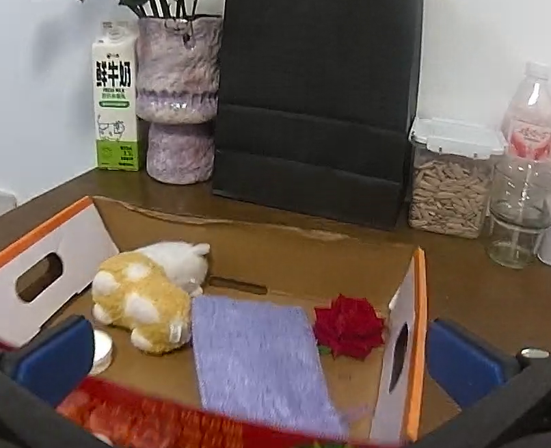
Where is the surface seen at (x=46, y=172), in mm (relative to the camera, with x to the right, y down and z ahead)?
(-479, -104, 985)

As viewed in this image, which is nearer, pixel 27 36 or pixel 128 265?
pixel 128 265

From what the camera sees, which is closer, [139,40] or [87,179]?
[139,40]

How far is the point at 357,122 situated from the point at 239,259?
0.782ft

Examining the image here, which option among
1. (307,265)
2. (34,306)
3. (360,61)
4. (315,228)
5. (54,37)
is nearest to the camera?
(34,306)

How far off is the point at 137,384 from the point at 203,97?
0.43 m

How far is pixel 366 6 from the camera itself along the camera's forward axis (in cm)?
54.5

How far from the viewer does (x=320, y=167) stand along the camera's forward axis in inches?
25.18

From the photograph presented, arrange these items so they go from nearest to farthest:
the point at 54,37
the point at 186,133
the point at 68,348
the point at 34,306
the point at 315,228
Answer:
1. the point at 68,348
2. the point at 34,306
3. the point at 315,228
4. the point at 186,133
5. the point at 54,37

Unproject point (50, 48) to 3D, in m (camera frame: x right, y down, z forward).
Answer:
(-0.430, -0.332, 0.866)

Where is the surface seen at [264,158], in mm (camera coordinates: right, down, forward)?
(-15, -86, 663)

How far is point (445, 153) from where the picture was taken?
578mm

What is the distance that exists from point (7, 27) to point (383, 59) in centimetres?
78.1

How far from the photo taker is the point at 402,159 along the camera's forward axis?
1.950 feet

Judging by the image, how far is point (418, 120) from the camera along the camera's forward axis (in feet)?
2.15

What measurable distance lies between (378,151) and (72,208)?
356 mm

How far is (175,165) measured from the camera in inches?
28.55

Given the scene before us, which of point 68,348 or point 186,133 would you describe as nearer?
point 68,348

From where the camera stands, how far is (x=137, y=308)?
37.1cm

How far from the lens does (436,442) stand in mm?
64

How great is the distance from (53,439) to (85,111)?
920mm

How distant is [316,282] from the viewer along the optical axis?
0.47 m

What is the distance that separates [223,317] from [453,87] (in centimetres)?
46.3
